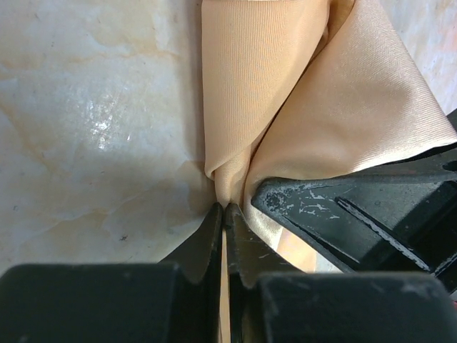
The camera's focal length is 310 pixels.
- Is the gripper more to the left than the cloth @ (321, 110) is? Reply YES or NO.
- YES.
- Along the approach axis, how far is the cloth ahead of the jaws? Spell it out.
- Two centimetres.
